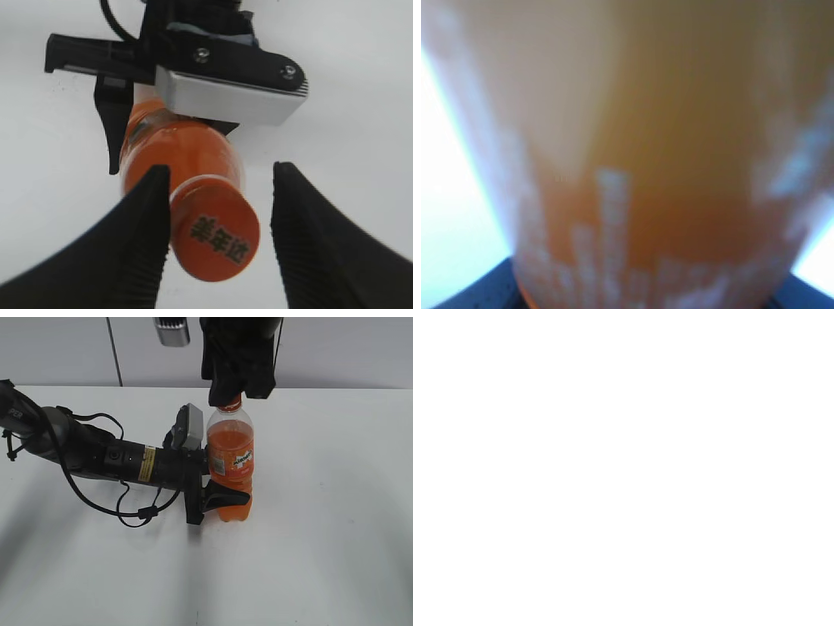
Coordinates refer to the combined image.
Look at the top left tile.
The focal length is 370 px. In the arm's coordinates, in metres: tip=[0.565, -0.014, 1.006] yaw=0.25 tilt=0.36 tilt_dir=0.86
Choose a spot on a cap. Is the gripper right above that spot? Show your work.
Cap: pixel (214, 239)
Spot straight below the gripper: (223, 190)
Offset right in the image ≈ -0.004 m
Offset up in the image ≈ -0.015 m
Image right, in the arm's axes = (cos(yaw), sin(yaw)) = (cos(0.25), sin(0.25)) = (0.969, 0.247)
Image up, in the arm's axes = (-sin(yaw), cos(yaw)) = (-0.247, 0.969)
Move = offset right × image right + offset up × image up = -0.004 × (0.969, 0.247) + (-0.015) × (-0.247, 0.969) = (0.000, -0.016) m
New position = tip + move = (0.565, -0.014) + (0.000, -0.016) = (0.565, -0.030) m
Distance to move = √(0.000² + (-0.016)²) = 0.016 m
Lined up (within 0.02 m)? 0.016 < 0.02, so yes
